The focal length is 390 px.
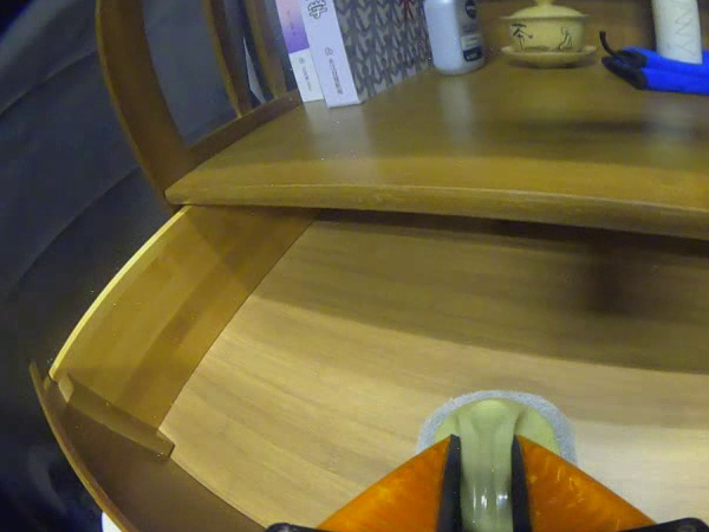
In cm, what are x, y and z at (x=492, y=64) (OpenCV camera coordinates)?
(11.3, -22.3, 30.6)

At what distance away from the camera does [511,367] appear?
0.18m

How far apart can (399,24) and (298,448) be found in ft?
1.25

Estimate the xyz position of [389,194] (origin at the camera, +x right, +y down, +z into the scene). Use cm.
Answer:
(1.3, -3.2, 15.1)

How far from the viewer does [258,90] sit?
315 mm

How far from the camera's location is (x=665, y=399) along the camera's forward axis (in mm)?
130

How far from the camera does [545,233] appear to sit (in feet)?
0.83

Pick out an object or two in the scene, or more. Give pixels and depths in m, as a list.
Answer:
- folded blue cloth (702, 75): 0.152 m
- saucer (550, 59): 0.248 m

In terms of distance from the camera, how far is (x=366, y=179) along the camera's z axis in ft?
0.53

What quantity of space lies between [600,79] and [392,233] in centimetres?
21.8

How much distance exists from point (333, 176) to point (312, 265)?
153 millimetres

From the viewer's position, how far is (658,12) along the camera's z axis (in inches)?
7.12

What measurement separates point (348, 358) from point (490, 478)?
0.14 metres

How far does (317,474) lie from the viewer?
0.580ft

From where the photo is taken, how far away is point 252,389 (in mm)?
239

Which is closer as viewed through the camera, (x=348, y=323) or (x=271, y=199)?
(x=271, y=199)

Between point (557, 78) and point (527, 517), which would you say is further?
point (557, 78)

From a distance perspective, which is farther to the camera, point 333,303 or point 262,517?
point 333,303
